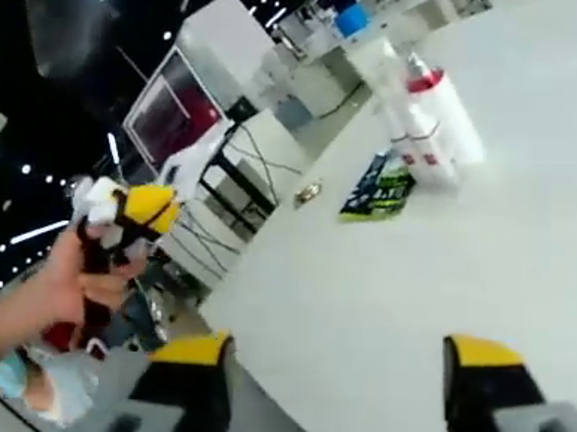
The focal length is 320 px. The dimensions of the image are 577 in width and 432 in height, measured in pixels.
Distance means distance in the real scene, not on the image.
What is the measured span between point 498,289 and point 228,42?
15.305ft

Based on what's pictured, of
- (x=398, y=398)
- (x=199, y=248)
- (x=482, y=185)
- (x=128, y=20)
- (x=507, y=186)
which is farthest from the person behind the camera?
(x=128, y=20)

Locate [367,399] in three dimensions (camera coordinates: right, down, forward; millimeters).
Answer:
(60, 154, 220)

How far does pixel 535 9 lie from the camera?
482 millimetres

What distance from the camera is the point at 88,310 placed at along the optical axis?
0.27 metres

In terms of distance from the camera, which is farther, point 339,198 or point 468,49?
point 468,49

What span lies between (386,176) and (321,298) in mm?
205

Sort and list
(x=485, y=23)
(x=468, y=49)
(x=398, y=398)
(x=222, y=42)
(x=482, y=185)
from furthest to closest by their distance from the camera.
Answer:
1. (x=222, y=42)
2. (x=485, y=23)
3. (x=468, y=49)
4. (x=482, y=185)
5. (x=398, y=398)

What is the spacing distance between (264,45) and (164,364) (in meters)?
4.76

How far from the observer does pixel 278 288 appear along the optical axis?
1.433ft

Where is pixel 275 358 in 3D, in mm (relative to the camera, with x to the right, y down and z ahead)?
(-20, 165, 334)

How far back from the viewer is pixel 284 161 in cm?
218.8

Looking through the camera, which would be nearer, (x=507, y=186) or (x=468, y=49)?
(x=507, y=186)

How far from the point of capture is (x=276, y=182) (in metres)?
2.19

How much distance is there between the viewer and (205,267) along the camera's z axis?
6.329 feet

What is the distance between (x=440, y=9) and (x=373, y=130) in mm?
2893

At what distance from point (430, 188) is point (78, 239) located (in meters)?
0.41

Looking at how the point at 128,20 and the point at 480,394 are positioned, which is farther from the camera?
the point at 128,20

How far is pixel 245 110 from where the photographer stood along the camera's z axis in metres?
4.46

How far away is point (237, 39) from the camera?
13.076ft

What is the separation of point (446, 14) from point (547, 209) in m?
3.30

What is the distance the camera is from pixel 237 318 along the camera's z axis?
456mm

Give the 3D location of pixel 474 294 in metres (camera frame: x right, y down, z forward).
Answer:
(0.151, 0.068, 0.218)
